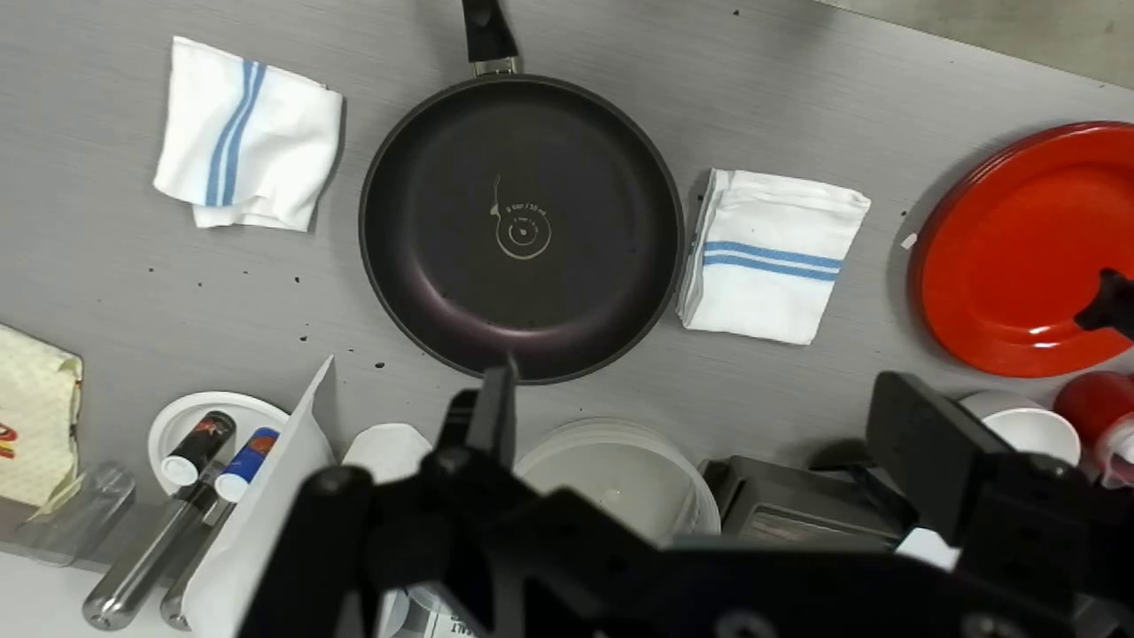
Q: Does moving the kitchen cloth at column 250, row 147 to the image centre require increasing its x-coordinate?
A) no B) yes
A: B) yes
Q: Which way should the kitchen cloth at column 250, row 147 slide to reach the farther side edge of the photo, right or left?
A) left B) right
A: B) right
